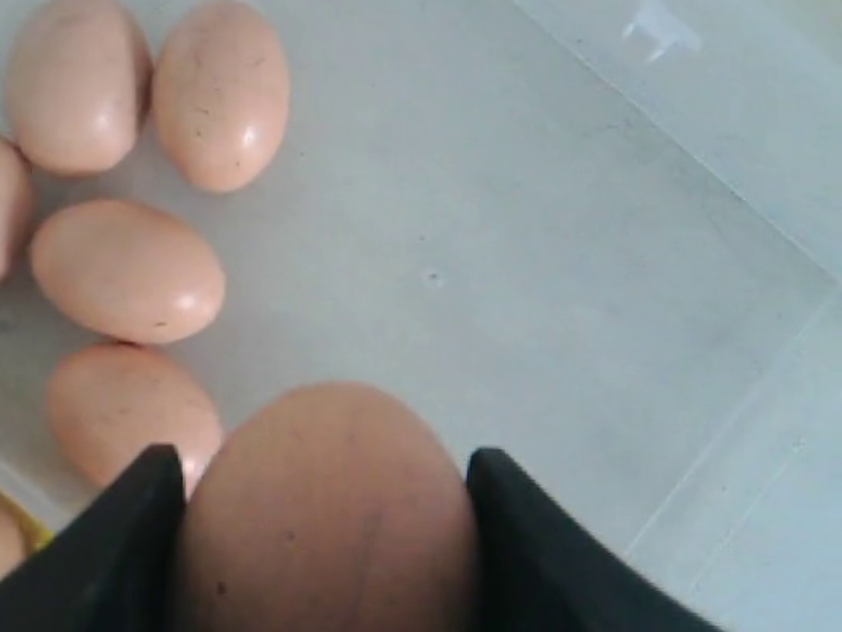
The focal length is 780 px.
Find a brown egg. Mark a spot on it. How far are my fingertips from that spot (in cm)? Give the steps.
Where the fingertips would meet: at (327, 502), depth ≈ 12.0 cm
Brown egg: at (324, 581), depth ≈ 8.7 cm
Forward = object depth − fingertip depth = 8.7 − 12.0 = -3.3 cm
Right of the fingertips ≈ 0.0 cm
Down from the fingertips ≈ 0.0 cm
Straight-line distance = √(forward² + right² + down²) = √((-3.3)² + 0.0² + 0.0²) = 3.3 cm
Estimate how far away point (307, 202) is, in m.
0.274
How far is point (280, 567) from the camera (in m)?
0.088
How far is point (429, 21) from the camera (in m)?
0.283
